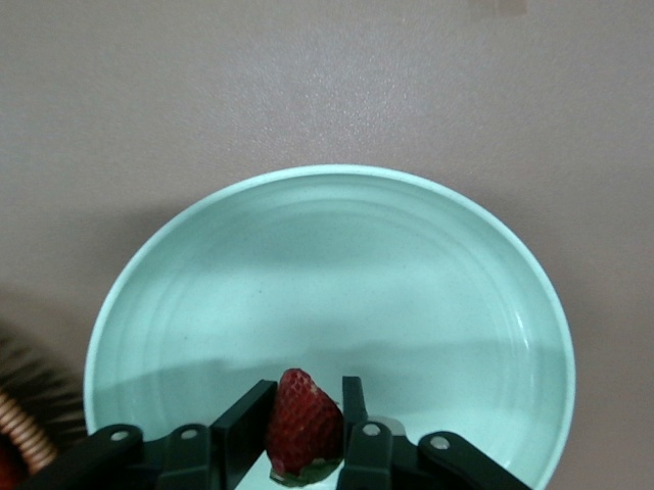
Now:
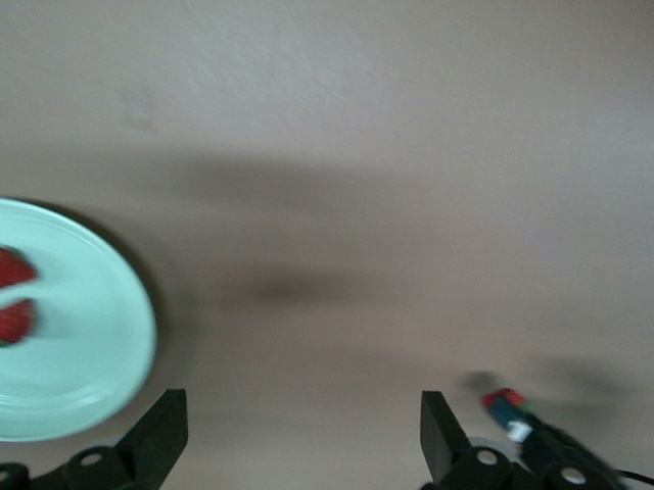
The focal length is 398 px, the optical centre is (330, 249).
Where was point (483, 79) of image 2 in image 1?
out of view
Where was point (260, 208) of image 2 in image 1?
out of view
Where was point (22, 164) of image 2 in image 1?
[315, 111]
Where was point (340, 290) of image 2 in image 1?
out of view
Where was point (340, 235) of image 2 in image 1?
out of view
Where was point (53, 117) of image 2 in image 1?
[361, 14]
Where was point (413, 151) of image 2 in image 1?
out of view
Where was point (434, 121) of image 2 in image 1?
out of view
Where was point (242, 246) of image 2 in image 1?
out of view
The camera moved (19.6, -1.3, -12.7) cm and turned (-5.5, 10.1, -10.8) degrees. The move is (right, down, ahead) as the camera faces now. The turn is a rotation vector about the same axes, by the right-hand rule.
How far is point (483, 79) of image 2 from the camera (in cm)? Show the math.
Same point in image 1: out of view, so can't triangulate
Depth ≈ 31.0 cm
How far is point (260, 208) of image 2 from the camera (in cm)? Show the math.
Same point in image 1: out of view, so can't triangulate
Depth ≈ 31.4 cm
